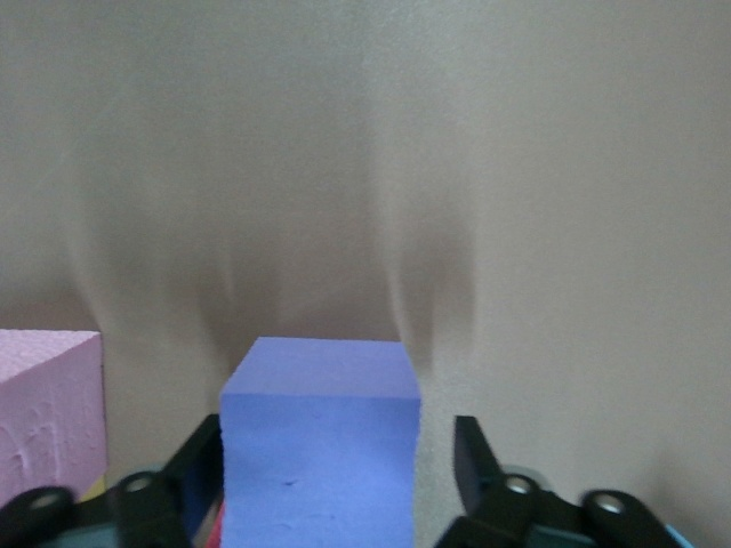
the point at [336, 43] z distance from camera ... 17 cm
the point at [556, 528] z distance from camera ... 10 cm
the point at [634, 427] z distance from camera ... 20 cm
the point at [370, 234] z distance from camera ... 18 cm
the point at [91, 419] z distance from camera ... 18 cm
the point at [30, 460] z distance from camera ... 14 cm
